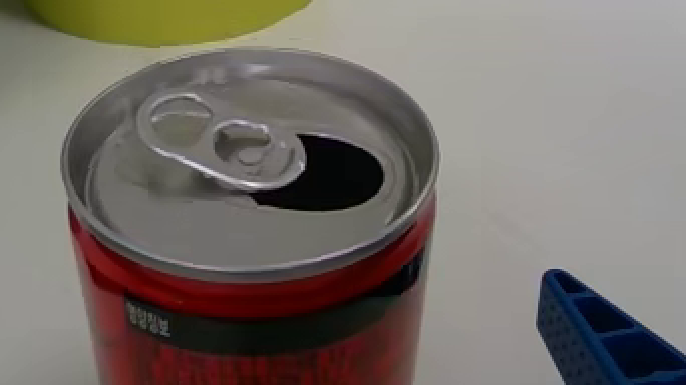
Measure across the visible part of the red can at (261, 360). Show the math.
True size ≈ 4.6 cm
Edges: (96, 351), (412, 370)
Size in the image = √((412 - 96)² + (370 - 351)²) = 317 px
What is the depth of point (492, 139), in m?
0.282
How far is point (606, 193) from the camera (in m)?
0.255
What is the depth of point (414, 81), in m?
0.317
